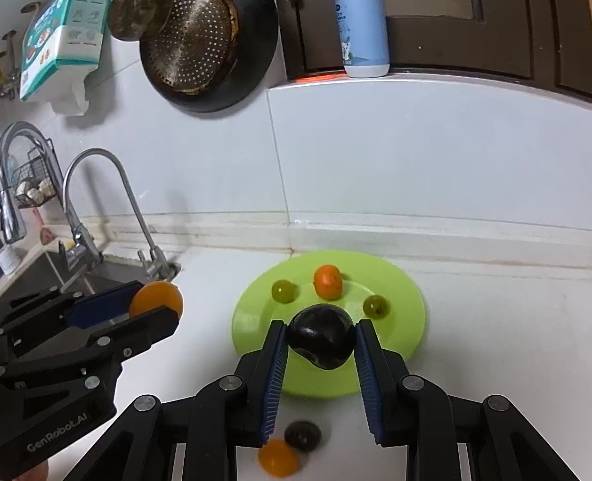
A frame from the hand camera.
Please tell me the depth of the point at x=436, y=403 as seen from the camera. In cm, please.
6.0
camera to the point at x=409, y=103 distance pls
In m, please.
0.298
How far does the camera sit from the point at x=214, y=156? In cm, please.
42.7
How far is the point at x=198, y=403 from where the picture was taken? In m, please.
0.065
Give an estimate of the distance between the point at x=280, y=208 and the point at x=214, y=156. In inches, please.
5.3
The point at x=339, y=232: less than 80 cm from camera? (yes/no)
Yes.
